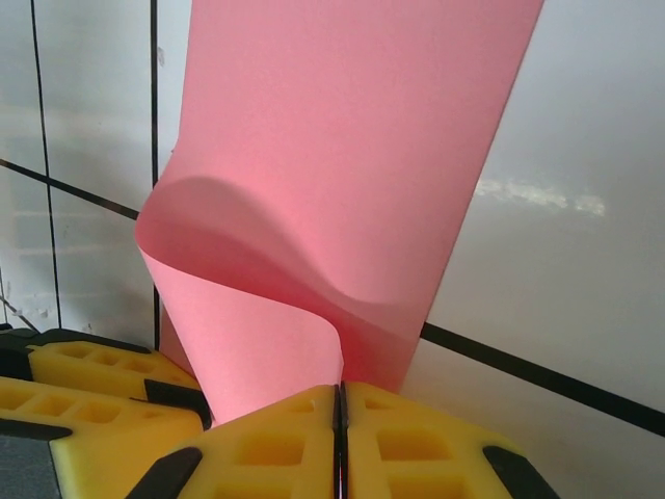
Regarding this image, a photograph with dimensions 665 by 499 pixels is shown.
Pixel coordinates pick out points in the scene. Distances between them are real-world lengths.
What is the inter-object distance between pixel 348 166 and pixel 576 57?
4.7cm

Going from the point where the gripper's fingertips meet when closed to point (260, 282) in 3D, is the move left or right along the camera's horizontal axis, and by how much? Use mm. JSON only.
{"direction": "left", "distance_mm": 22}

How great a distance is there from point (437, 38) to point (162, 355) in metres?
0.145

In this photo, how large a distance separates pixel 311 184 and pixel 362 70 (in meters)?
0.029

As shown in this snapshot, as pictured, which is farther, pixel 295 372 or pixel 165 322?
pixel 165 322

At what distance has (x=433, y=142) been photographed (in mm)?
81

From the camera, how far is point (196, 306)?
0.111 m

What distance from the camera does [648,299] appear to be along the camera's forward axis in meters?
0.064

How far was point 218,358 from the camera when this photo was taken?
113 millimetres

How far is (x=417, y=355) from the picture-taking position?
3.59 inches

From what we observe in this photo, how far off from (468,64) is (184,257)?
96mm

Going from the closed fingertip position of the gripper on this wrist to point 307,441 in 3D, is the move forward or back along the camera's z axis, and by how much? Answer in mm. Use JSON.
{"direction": "back", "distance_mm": 27}

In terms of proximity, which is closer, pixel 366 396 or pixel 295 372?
pixel 366 396

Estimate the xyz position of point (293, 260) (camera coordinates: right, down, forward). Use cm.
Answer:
(-1.0, 0.2, 10.6)

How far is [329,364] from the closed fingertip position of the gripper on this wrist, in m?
0.011

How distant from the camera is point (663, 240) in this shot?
62mm

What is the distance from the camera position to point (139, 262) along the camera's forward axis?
0.527 feet

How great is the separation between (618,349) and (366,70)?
0.233 feet

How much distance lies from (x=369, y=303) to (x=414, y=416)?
30 mm

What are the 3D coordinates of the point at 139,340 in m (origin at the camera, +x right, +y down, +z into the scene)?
(-0.081, 0.036, 0.171)

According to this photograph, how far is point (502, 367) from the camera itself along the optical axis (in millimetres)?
80

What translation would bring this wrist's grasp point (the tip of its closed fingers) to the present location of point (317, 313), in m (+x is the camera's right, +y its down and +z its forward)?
(-0.006, -0.019, 0.010)

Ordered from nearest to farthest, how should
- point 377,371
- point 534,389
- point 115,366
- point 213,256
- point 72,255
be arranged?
1. point 534,389
2. point 377,371
3. point 213,256
4. point 115,366
5. point 72,255

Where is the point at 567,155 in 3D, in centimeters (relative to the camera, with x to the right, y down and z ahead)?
(3.9, -1.6, 6.7)

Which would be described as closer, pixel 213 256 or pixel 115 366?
pixel 213 256

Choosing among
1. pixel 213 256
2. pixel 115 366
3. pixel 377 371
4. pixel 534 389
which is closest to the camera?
pixel 534 389

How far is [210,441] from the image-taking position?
6.6 cm
